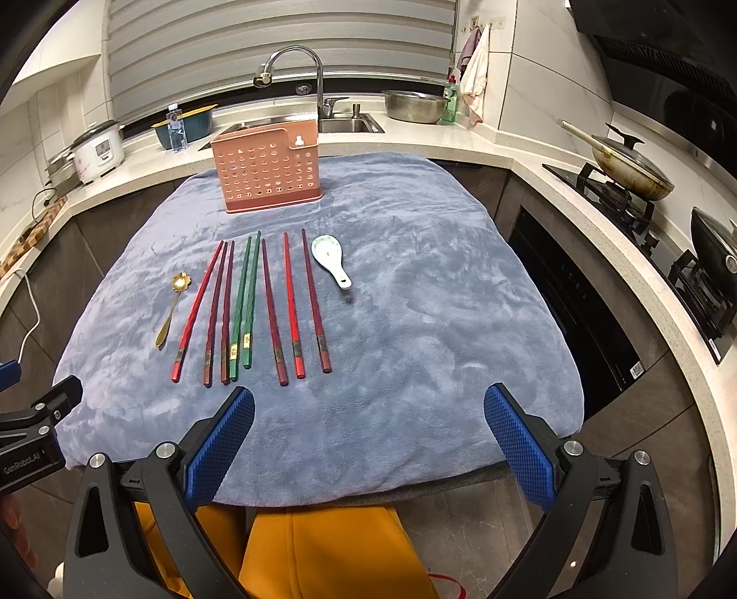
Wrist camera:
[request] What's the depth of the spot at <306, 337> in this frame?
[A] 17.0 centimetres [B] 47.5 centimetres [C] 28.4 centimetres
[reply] [C]
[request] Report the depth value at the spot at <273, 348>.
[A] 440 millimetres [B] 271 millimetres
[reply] [B]
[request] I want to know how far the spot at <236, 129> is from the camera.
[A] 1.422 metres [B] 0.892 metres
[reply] [B]
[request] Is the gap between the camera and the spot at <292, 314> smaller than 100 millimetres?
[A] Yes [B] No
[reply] [B]
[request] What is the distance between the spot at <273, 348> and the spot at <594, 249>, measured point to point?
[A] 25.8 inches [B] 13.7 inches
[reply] [A]
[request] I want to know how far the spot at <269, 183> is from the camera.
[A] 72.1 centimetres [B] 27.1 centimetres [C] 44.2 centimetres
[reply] [C]
